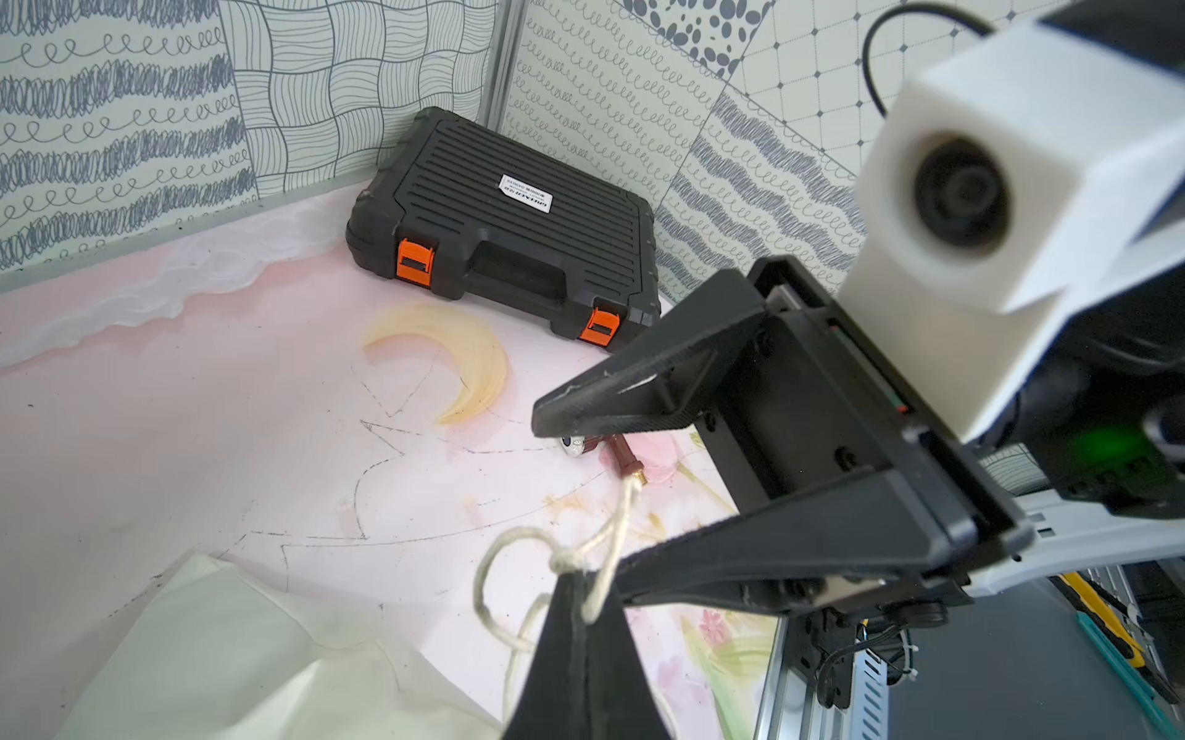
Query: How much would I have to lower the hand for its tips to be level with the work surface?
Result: 29.4 centimetres
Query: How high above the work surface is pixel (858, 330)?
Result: 33.4 centimetres
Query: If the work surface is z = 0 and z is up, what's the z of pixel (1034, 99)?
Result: 39.2 centimetres
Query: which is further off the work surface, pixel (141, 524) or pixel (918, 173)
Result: pixel (918, 173)
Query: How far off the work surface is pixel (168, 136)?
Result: 7.6 centimetres
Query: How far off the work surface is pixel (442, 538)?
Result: 0.0 centimetres
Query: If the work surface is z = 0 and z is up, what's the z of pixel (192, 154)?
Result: 5.5 centimetres
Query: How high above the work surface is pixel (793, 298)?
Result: 32.5 centimetres
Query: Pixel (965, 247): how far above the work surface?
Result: 37.4 centimetres
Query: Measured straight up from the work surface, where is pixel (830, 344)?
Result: 33.1 centimetres
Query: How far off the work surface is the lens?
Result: 39.3 centimetres
